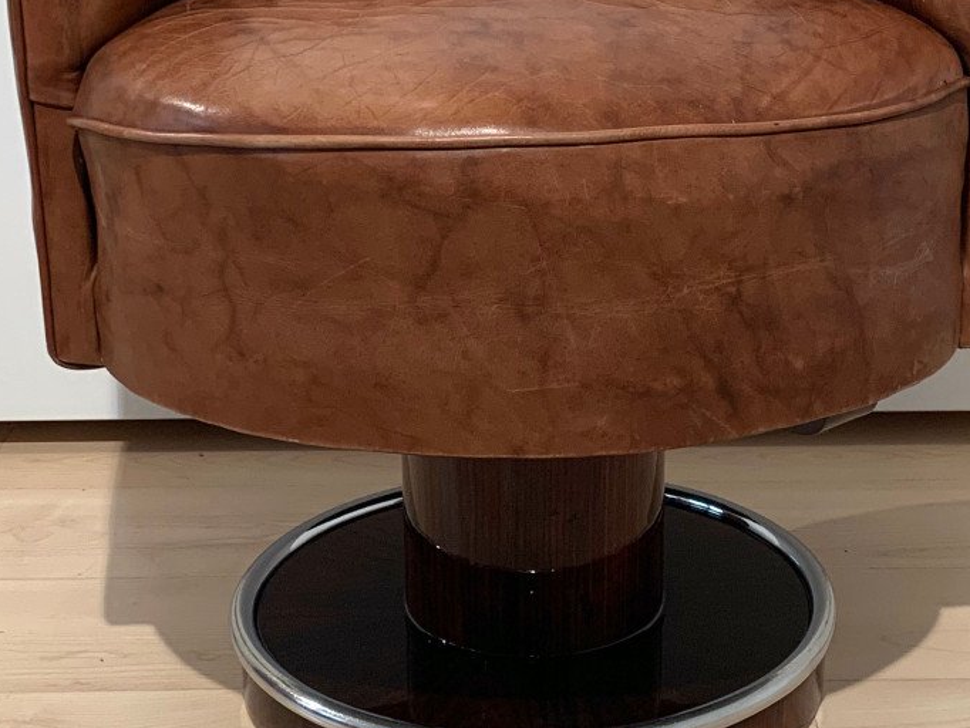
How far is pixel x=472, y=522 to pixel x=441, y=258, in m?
0.3 m
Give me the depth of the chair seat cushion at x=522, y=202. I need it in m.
1.6 m
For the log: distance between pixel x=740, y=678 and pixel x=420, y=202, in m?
0.5 m
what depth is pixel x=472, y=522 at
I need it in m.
1.8 m
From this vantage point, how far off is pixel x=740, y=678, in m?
1.8 m
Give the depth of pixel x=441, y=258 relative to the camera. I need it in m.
1.6 m
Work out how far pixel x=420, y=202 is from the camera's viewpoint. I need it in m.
1.6 m
